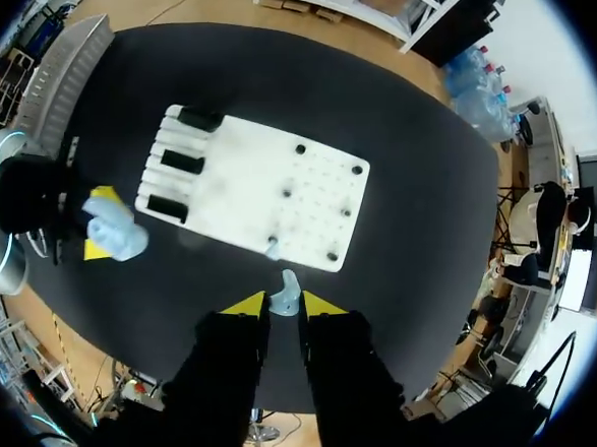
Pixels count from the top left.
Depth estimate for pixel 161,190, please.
9 inches
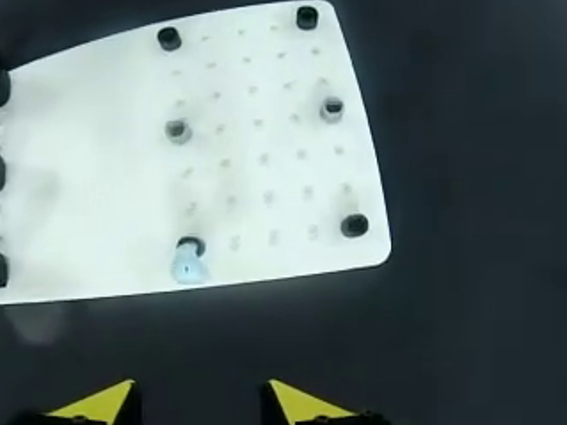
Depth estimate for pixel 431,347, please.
7 inches
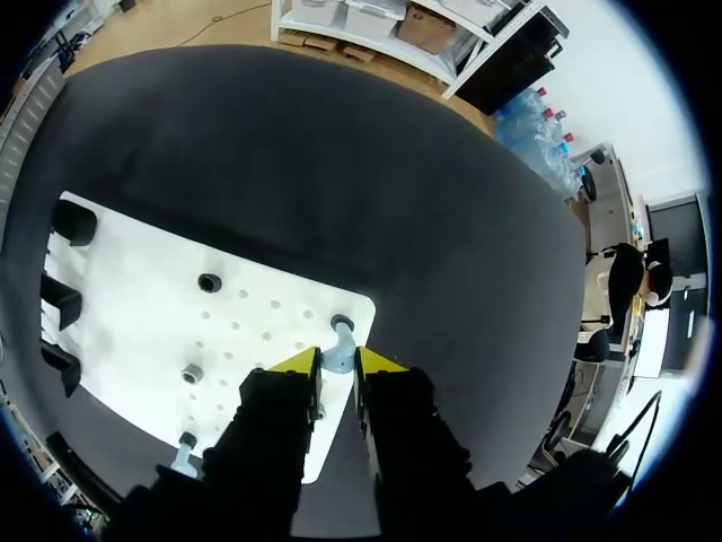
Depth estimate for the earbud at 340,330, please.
5 inches
